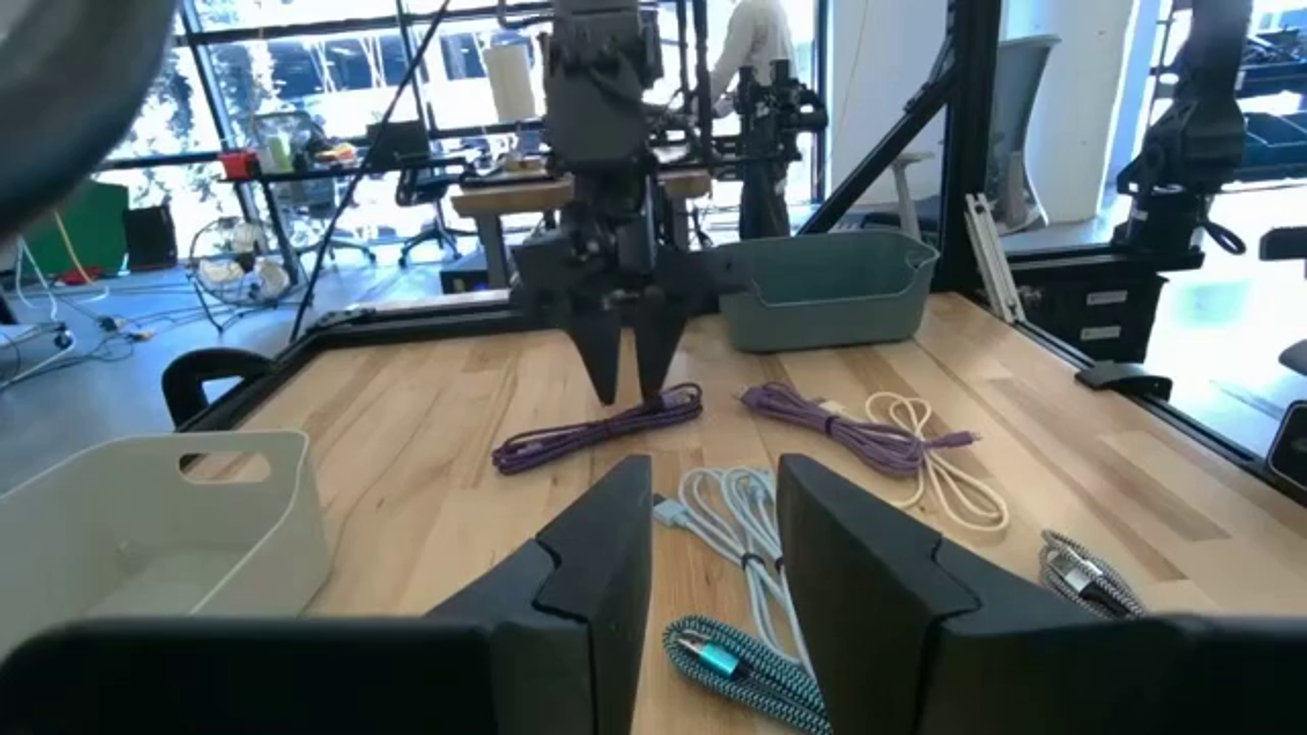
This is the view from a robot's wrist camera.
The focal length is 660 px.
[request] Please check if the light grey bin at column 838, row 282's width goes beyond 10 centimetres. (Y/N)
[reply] Y
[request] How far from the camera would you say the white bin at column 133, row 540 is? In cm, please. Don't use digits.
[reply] thirty-nine centimetres
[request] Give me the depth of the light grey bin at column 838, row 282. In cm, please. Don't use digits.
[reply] seventy-two centimetres
